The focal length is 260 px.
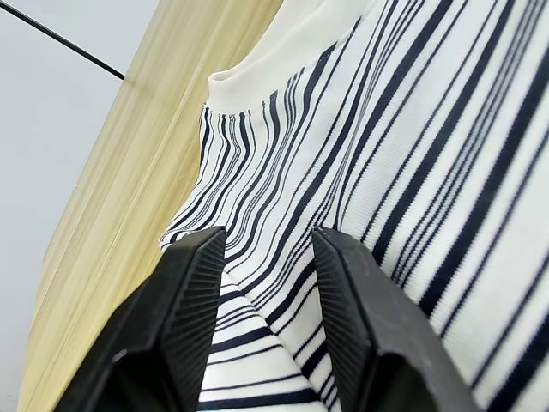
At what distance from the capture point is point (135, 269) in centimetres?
23.6

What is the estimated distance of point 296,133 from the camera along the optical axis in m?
0.140

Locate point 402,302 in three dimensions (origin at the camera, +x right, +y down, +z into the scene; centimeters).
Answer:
(2.8, 1.8, 5.8)

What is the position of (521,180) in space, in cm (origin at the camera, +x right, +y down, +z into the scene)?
(6.1, -1.0, 6.4)

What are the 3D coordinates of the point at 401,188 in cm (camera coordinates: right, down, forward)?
(3.9, -1.1, 8.1)

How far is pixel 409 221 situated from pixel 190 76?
30.9 cm

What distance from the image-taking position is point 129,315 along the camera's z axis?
0.190 feet

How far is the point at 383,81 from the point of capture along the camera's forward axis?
0.098 metres

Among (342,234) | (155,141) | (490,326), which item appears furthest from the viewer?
(155,141)

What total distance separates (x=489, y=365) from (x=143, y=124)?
1.474ft

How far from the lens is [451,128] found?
7.7cm

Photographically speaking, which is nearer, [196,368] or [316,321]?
[196,368]

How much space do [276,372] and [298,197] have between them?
0.075 meters

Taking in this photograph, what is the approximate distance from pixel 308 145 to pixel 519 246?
92 millimetres

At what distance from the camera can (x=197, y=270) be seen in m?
0.070

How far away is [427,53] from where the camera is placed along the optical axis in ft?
0.287

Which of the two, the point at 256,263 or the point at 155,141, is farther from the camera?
the point at 155,141

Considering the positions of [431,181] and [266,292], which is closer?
[431,181]

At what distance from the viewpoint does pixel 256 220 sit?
0.144 metres

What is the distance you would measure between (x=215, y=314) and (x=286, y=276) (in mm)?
40

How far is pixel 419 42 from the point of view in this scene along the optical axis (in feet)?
0.297

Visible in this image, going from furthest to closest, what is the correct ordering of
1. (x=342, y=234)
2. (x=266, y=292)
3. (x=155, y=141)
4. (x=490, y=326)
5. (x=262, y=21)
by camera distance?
(x=155, y=141) → (x=262, y=21) → (x=266, y=292) → (x=342, y=234) → (x=490, y=326)

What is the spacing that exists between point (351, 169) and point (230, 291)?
9.0cm
